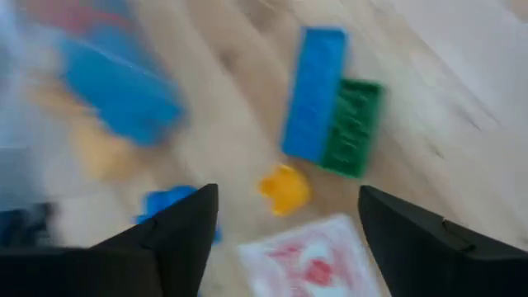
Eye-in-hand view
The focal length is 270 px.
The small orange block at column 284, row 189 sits 21 centimetres from the camera.
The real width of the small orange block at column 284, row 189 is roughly 3 centimetres.
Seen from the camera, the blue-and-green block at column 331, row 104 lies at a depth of 19 centimetres.
